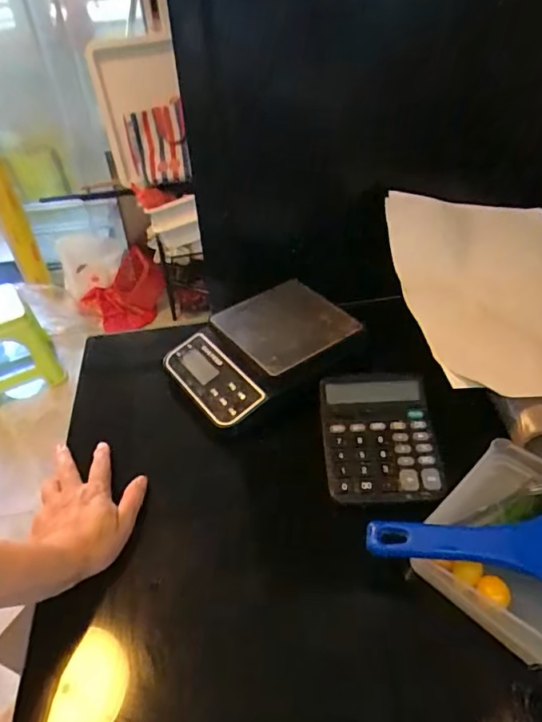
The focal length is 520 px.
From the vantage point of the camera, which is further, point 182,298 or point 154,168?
point 182,298

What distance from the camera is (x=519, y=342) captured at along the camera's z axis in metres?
0.595

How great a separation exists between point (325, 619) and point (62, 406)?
1.345 meters

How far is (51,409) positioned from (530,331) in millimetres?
1598

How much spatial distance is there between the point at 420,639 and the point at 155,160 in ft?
5.366

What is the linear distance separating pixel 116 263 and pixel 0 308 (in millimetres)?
554

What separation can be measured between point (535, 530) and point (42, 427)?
65.97 inches

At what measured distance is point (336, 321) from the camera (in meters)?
0.638

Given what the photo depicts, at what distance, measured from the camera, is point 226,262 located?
69.36 inches

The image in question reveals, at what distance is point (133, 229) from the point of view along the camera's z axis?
6.629ft

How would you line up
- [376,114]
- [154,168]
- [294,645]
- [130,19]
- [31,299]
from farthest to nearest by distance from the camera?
[130,19] → [31,299] → [154,168] → [294,645] → [376,114]

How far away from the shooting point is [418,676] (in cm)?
64.0

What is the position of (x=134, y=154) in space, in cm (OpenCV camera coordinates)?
(-49.3, -74.8, 186.8)

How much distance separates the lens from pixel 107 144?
2.015m

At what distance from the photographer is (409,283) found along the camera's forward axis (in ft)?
2.128

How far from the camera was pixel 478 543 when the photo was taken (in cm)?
41.2

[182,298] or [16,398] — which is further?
[182,298]

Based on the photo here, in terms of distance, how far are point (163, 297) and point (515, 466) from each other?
170.6cm

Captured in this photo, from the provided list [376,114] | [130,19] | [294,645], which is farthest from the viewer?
[130,19]

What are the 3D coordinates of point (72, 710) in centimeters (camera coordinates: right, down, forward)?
(-70.5, 124.1, 183.3)

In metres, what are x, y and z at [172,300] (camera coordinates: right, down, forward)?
(-0.392, -0.239, 2.049)

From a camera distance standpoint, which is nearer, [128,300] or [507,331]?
[507,331]

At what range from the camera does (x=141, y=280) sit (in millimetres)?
2019
